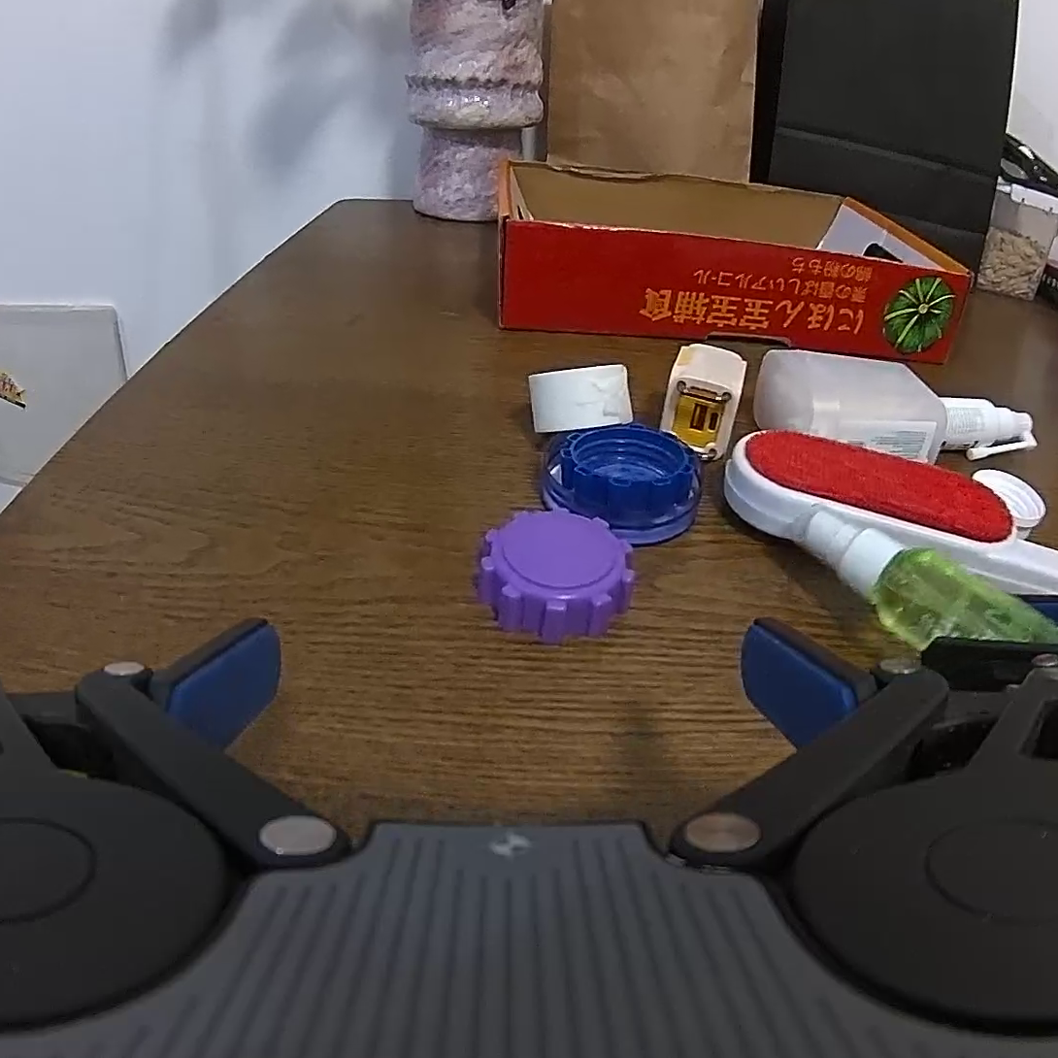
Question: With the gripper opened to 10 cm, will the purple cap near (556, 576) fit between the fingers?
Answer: yes

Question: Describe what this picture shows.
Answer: A gripper with two blue-padded fingers is open over a dark wooden table holding plastic caps, bottles, a brush-like tool with a red pad, and an open red cardboard box.

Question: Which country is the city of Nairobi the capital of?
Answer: Nairobi is the capital of Kenya.

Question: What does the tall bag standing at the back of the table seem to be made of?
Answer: Brown paper

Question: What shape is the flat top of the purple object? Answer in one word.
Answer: Round

